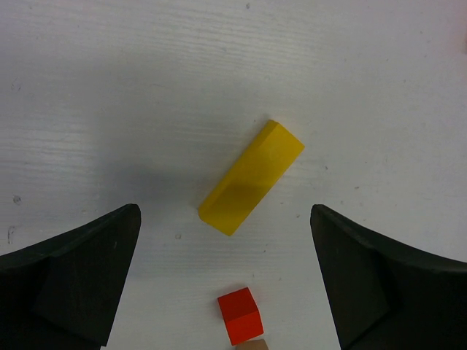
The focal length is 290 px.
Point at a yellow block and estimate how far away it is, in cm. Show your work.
Location: (252, 177)
Opposite edges: (211, 226), (288, 131)
Span in the image = sqrt((288 - 211)**2 + (226 - 131)**2) = 122 px
Real span ~ 7.5 cm
Distance = focal length * real span / span in the image = 290 * 7.5 / 122 = 17.8 cm
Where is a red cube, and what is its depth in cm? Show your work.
Location: (239, 315)
Opposite edges: (224, 321), (259, 310)
Span in the image = sqrt((259 - 224)**2 + (321 - 310)**2) = 37 px
Real span ~ 2.5 cm
Distance = focal length * real span / span in the image = 290 * 2.5 / 37 = 19.6 cm
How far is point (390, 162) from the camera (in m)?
0.215
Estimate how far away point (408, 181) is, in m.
0.228
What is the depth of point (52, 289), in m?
0.079
